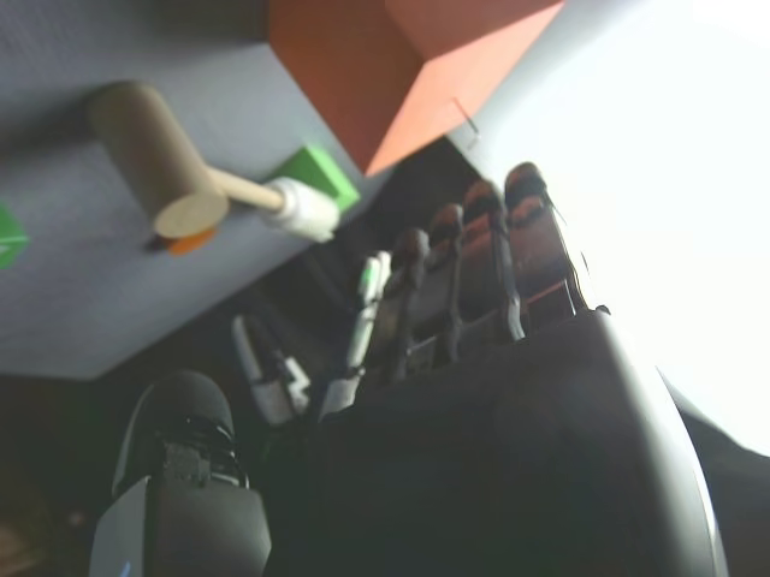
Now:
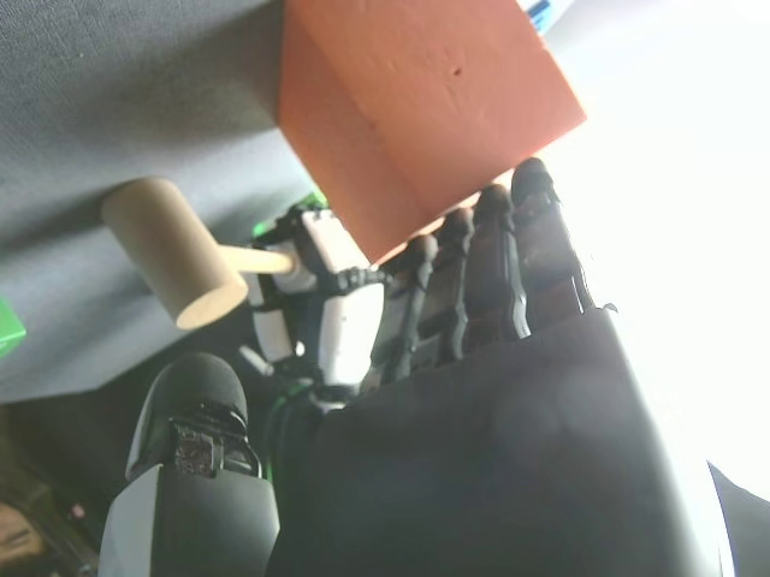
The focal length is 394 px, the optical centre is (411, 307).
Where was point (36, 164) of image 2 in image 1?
[37, 33]
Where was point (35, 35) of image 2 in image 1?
out of view
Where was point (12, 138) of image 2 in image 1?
out of view
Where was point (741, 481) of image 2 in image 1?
[750, 442]
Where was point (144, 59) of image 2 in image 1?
out of view
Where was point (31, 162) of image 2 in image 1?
[32, 30]
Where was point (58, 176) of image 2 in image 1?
[56, 55]
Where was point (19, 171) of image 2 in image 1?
[21, 38]
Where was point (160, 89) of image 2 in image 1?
out of view
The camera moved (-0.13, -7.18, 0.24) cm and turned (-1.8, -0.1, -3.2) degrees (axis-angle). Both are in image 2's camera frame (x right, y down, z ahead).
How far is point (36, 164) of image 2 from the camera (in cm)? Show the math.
In image 1: (37, 33)
Lens distortion: too large to triangulate
Depth ~ 15.3 cm
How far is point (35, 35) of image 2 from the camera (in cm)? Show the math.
In image 1: out of view, so can't triangulate
Depth ~ 11.0 cm
